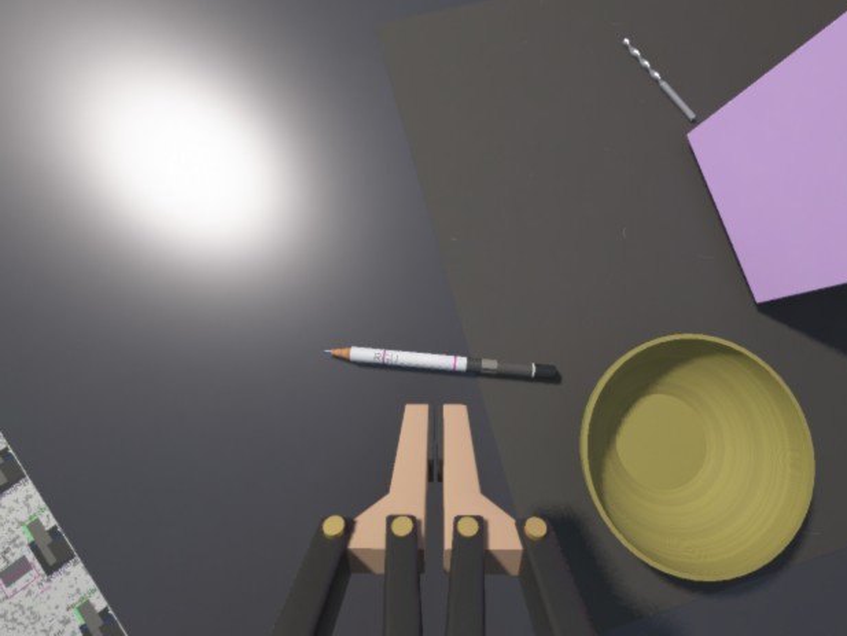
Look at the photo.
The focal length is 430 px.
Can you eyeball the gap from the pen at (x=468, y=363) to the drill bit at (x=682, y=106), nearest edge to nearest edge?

around 17 cm

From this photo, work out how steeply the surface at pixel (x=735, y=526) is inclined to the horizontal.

around 49°

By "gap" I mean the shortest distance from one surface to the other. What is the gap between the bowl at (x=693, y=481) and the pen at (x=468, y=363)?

around 2 cm

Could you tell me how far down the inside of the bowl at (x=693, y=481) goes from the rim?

around 3 cm

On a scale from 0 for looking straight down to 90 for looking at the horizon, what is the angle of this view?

around 7°

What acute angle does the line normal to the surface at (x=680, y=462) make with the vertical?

around 0°

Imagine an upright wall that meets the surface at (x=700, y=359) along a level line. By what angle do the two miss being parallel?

around 40°

